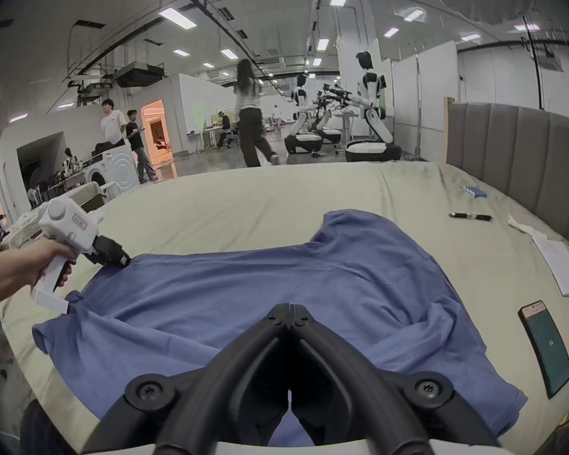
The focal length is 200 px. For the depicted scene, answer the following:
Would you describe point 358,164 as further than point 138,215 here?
Yes

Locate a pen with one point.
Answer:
(472, 216)

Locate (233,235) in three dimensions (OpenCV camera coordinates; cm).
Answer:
(-10.7, 1.8, 42.1)

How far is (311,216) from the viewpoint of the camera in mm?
463

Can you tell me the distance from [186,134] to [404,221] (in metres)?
7.512

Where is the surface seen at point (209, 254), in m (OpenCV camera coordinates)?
(-0.141, 0.051, 0.362)

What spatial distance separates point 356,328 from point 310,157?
11.358 feet

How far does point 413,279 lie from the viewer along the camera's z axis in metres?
0.245

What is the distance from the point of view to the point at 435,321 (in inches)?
6.82

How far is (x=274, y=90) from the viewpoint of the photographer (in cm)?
637.6

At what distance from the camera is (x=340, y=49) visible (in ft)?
13.335

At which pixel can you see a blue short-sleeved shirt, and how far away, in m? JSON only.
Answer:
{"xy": [279, 291], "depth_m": 0.267}

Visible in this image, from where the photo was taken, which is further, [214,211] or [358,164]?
[358,164]

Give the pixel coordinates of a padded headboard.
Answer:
(538, 156)

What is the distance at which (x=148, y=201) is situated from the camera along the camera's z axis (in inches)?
29.74

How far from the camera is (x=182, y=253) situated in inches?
14.88

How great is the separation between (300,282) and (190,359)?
17.5cm

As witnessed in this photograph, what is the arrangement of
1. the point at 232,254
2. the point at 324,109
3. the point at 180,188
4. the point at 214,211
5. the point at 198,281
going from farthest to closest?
1. the point at 324,109
2. the point at 180,188
3. the point at 214,211
4. the point at 232,254
5. the point at 198,281

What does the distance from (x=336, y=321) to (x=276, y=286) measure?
0.097 metres

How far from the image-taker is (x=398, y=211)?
43.9 centimetres
